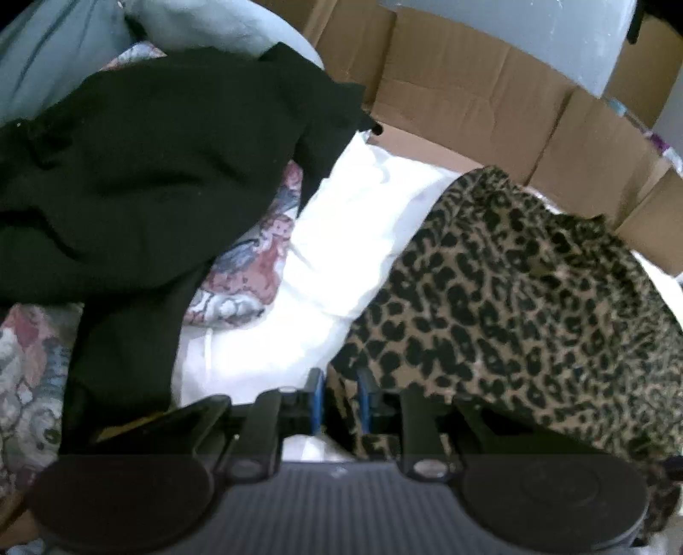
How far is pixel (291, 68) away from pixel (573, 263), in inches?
13.3in

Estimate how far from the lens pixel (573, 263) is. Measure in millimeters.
Close to 275mm.

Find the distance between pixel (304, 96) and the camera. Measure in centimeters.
I'd estimate 21.1cm.

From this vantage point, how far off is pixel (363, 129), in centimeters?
Somewhere near 35.5cm.

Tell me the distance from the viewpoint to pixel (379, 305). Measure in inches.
I'd say 8.3in.

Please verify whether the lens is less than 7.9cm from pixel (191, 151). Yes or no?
No

